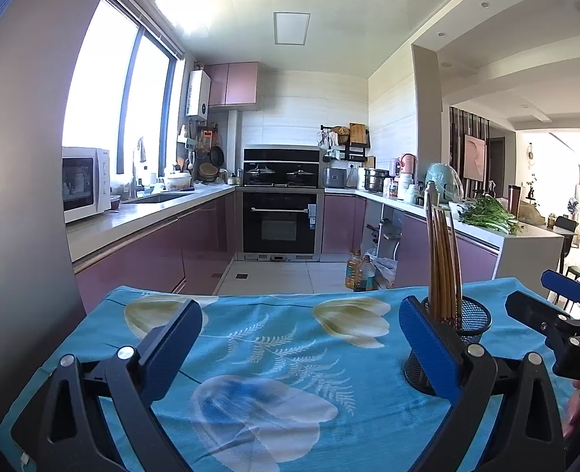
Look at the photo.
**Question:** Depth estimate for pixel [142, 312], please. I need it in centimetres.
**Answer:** 33.5

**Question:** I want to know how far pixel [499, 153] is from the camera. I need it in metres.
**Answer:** 3.066

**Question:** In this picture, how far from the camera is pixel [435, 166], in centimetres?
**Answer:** 156.0

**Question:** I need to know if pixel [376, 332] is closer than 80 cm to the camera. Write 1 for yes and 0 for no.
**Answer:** 1

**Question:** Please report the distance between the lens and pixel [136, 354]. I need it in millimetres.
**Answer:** 64

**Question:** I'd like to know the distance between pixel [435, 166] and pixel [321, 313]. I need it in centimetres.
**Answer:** 171.2

